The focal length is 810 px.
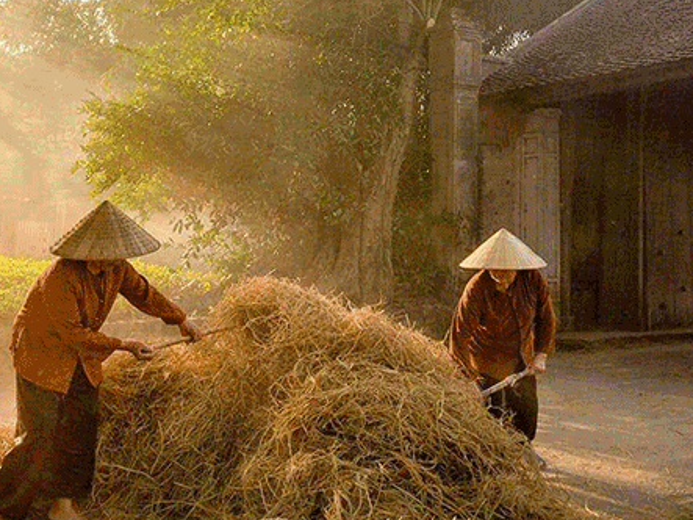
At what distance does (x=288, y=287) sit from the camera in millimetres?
4579

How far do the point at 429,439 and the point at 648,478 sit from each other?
91.4 inches

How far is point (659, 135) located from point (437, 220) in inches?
185

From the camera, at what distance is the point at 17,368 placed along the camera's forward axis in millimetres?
4180

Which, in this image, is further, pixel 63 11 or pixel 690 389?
pixel 63 11

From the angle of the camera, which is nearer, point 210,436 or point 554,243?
point 210,436

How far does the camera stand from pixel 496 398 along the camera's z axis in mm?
5252

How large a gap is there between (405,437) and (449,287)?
27.7 ft

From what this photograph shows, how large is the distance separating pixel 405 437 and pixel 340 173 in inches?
355

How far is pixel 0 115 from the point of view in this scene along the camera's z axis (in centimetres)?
2435

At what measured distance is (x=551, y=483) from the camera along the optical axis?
14.7ft

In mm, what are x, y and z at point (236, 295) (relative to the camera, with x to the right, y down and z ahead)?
(-644, 199, 4618)

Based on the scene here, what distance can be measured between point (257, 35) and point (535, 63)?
4462 millimetres

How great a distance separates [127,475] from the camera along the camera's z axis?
4.45 meters

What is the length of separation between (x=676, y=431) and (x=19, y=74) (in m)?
23.0

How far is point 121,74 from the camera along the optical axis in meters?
17.7

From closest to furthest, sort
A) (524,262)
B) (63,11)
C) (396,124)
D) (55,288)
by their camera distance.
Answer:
(55,288) → (524,262) → (396,124) → (63,11)

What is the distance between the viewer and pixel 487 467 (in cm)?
373

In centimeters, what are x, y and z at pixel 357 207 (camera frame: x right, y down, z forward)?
(13, -80, 1220)

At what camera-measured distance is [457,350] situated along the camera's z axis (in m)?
5.42

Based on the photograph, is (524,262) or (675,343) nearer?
(524,262)

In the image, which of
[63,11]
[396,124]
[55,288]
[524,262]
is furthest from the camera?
[63,11]

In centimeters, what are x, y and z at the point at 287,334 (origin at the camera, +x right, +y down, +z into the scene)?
(-33, 39, 424)
